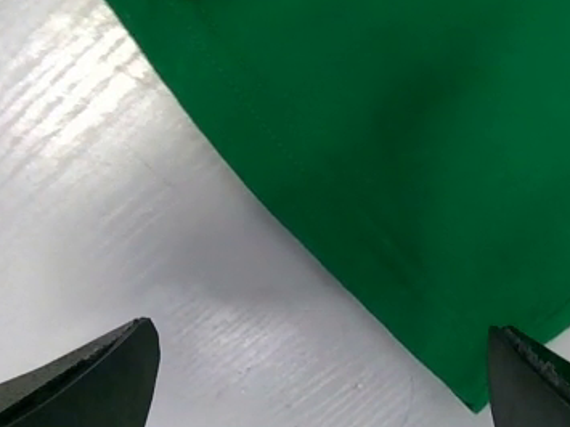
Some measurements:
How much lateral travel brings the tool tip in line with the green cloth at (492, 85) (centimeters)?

4.8 cm to the right

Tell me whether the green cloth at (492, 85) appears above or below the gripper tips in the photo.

above

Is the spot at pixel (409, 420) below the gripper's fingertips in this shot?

yes

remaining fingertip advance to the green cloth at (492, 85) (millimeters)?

77 mm

